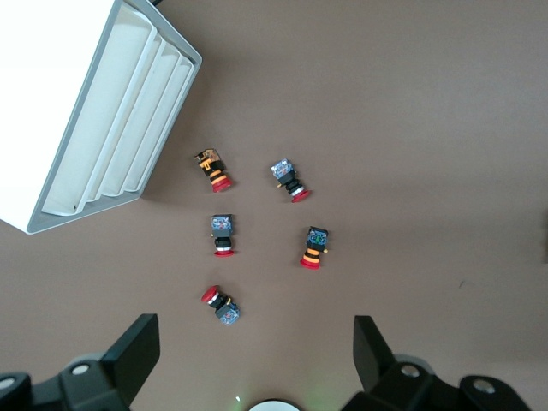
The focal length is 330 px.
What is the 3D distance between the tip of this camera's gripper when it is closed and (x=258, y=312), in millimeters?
530

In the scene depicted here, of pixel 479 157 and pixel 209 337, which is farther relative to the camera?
pixel 209 337

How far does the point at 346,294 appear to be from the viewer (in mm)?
658

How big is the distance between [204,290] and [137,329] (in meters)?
0.56

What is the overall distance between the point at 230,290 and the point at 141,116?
36.5cm

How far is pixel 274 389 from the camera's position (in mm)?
703

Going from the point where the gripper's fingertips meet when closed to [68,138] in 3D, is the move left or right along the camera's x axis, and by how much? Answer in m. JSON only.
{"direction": "left", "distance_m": 0.208}

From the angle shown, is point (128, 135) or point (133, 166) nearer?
point (128, 135)

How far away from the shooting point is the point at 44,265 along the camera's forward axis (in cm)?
67.1

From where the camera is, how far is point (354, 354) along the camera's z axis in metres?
0.15

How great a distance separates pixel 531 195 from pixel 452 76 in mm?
267

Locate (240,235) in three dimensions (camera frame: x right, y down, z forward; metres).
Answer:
(-0.071, 0.052, 0.644)

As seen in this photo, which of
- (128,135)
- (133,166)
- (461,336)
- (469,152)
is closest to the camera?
(128,135)

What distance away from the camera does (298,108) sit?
59.7cm

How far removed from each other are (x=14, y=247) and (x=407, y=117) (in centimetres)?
80.6

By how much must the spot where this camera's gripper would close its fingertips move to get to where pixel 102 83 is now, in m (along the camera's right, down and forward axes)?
(-0.178, -0.198, 0.191)

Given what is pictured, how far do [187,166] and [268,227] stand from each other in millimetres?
190

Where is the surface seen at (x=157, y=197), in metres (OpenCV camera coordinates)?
(-0.228, -0.023, 0.637)

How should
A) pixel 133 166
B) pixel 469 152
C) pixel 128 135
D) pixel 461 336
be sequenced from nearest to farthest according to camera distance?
pixel 128 135 < pixel 133 166 < pixel 469 152 < pixel 461 336

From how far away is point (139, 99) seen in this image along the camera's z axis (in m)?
0.45

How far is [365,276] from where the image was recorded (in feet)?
2.13

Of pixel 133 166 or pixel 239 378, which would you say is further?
pixel 239 378

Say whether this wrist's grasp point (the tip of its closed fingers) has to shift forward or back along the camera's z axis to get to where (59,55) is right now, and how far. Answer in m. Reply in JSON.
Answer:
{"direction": "forward", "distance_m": 0.156}

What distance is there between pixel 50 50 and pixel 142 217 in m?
0.37

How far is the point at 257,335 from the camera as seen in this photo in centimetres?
68.2

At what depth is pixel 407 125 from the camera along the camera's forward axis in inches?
23.45

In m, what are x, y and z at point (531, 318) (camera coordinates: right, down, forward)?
(0.507, 0.219, 0.655)
